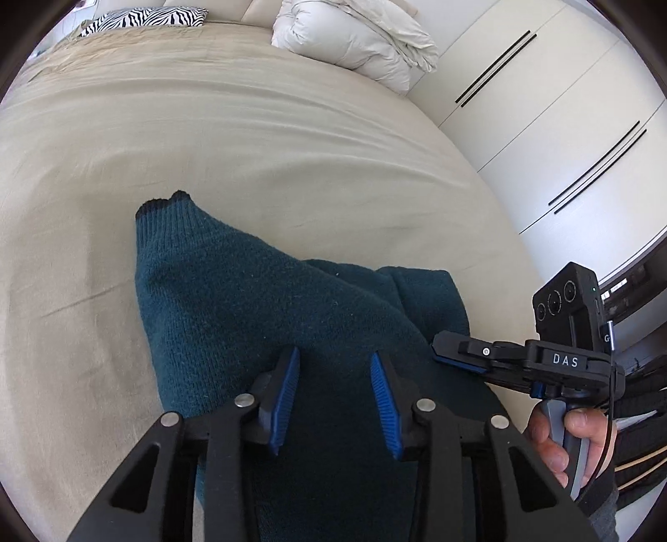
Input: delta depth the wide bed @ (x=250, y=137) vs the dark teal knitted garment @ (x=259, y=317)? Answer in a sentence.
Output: Depth difference is 101mm.
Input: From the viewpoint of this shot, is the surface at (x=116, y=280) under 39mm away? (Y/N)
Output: N
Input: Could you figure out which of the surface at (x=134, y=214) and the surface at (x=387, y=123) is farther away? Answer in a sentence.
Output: It would be the surface at (x=387, y=123).
